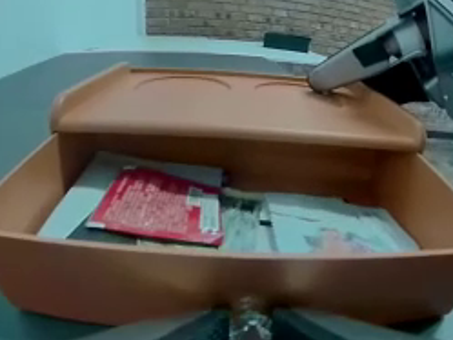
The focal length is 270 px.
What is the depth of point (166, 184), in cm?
15.2
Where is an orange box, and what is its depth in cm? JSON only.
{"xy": [91, 284], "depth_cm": 8.7}
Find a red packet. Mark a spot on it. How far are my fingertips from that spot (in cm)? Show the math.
Where the fingertips would meet: at (266, 303), depth ≈ 11.0 cm
Red packet: at (148, 204), depth ≈ 13.7 cm
Ahead = object depth − fingertip depth = 13.7 − 11.0 = 2.7 cm
Right of the fingertips ≈ -5.9 cm
Down from the fingertips ≈ -3.9 cm
Straight-line distance = √(ahead² + right² + down²) = √(2.7² + (-5.9)² + (-3.9)²) = 7.6 cm
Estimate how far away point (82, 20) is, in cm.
101.9
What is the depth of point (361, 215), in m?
0.159
